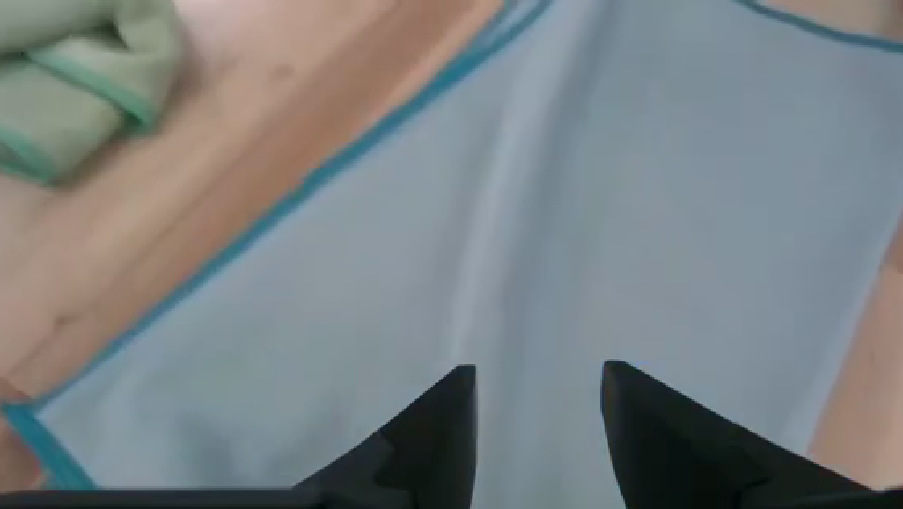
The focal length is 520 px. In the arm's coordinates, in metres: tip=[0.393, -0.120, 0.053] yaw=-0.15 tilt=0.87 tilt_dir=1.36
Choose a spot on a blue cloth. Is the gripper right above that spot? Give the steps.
Blue cloth: pixel (625, 200)
Where the gripper would land: (509, 453)
Offset right in the picture ≈ 0.049 m
Offset up in the picture ≈ 0.098 m
Picture right, in the arm's axes = (cos(yaw), sin(yaw)) = (cos(-0.15), sin(-0.15)) = (0.989, -0.149)
Picture up, in the arm's axes = (-sin(yaw), cos(yaw)) = (0.149, 0.989)
Move = offset right * picture right + offset up * picture up = 0.049 * (0.989, -0.149) + 0.098 * (0.149, 0.989) = (0.063, 0.090) m
Target = tip + move = (0.393, -0.120) + (0.063, 0.090) = (0.456, -0.030) m
Length of the move = sqrt(0.063^2 + 0.090^2) = 0.110 m
Lined up (within 0.02 m)? 0.110 >= 0.02, so no
